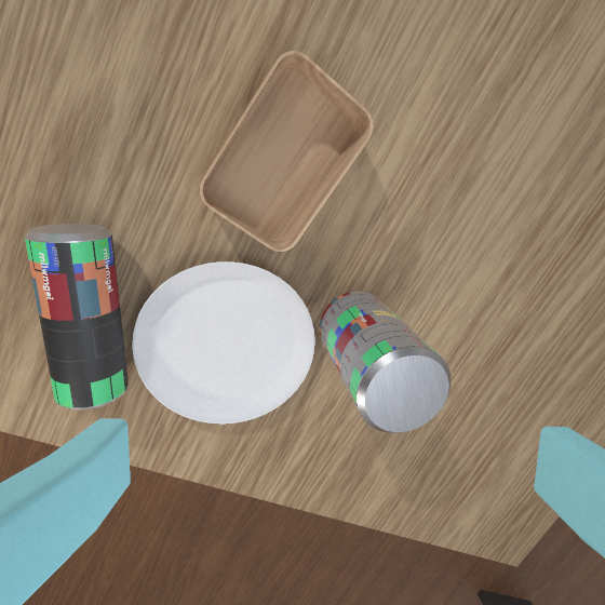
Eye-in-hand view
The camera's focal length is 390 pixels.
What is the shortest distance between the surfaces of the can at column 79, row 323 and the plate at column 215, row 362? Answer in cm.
0.6 cm

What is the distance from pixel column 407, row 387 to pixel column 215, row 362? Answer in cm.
17.7 cm

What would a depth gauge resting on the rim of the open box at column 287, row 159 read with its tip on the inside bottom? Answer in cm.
3.9 cm

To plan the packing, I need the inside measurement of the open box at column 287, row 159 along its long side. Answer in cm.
11.3 cm

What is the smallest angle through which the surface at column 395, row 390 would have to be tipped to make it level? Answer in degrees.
0°

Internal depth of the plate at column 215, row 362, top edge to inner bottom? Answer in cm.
1.2 cm

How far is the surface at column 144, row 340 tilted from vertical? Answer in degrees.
54°

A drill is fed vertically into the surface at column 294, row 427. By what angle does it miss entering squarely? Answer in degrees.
0°

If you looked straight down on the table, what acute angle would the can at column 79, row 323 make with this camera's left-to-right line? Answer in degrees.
87°

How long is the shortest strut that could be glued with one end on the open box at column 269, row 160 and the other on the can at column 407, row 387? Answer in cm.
7.1 cm

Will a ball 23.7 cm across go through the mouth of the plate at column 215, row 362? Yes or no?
no

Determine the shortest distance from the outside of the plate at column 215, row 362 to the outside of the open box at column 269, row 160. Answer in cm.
2.1 cm

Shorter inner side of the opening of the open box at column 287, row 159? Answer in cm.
7.5 cm

